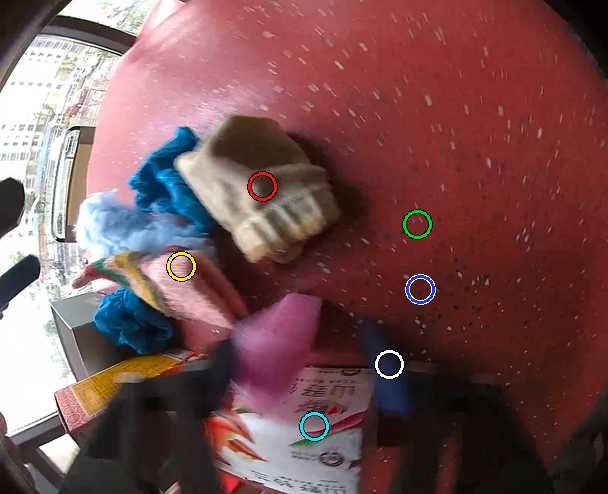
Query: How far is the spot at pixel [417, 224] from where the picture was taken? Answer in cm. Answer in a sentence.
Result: I'd say 11.9 cm.
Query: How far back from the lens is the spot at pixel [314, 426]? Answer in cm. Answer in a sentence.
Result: Its depth is about 9.0 cm.
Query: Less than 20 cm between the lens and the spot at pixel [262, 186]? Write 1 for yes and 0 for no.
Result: 1
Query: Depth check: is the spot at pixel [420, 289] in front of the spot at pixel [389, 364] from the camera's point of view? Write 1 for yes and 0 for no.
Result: 0
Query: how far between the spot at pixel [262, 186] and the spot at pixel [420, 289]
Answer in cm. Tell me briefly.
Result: Close to 10.0 cm.
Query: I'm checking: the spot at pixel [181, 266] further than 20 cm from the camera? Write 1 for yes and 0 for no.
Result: 0
